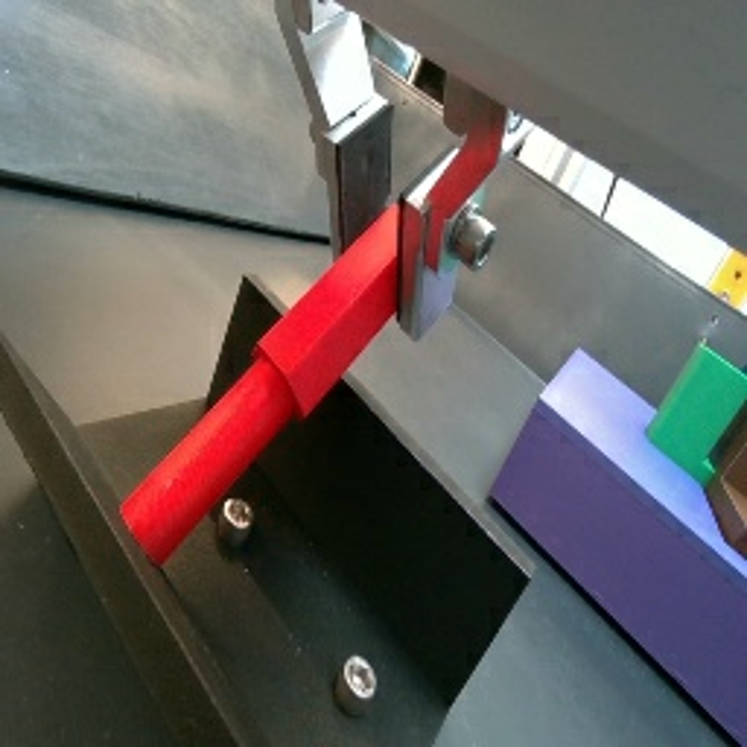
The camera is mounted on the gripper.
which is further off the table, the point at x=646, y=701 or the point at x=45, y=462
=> Of the point at x=646, y=701 and the point at x=45, y=462, the point at x=45, y=462 is higher.
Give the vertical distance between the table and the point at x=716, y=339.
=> Relative to the table, the height of the point at x=716, y=339 is 11.8 centimeters.
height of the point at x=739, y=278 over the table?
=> The point at x=739, y=278 is 17.0 centimeters above the table.
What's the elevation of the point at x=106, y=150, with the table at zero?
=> The point at x=106, y=150 is 2.1 centimeters above the table.
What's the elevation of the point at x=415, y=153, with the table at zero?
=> Measured up from the table, the point at x=415, y=153 is at 9.4 centimeters.
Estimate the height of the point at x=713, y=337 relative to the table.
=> Measured up from the table, the point at x=713, y=337 is at 11.8 centimeters.
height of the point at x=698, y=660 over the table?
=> Relative to the table, the height of the point at x=698, y=660 is 1.7 centimeters.
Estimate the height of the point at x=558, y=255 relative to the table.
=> Relative to the table, the height of the point at x=558, y=255 is 9.7 centimeters.
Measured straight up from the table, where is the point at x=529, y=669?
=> The point at x=529, y=669 is 0.0 centimeters above the table.
